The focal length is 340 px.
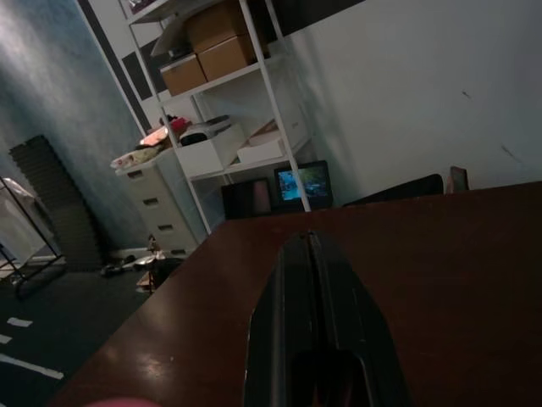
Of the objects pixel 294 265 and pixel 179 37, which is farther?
pixel 179 37

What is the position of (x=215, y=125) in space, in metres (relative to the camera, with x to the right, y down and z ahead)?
(-0.213, -0.269, 1.300)

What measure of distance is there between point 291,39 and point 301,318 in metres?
1.252

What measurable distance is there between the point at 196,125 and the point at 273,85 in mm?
352

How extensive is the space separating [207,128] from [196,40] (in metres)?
0.296

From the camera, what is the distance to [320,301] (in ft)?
0.244

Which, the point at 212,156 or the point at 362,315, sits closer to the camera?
the point at 362,315

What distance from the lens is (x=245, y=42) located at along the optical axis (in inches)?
43.50

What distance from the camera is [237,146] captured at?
1371mm

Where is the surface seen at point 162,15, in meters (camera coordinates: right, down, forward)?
(-0.402, -0.660, 1.253)

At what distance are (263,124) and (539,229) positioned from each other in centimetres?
112.8

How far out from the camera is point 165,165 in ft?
4.393

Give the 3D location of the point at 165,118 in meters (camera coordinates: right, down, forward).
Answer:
(-0.403, -0.295, 1.298)

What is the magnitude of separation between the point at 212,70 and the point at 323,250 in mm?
1182

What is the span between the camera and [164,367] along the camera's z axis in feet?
1.227

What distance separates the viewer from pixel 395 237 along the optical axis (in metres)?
0.431

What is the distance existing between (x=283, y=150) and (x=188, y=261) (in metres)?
0.648

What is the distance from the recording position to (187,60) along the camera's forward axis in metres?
1.194

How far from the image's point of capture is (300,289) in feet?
0.252

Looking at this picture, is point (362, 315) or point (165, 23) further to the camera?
point (165, 23)

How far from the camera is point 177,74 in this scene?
1236 mm
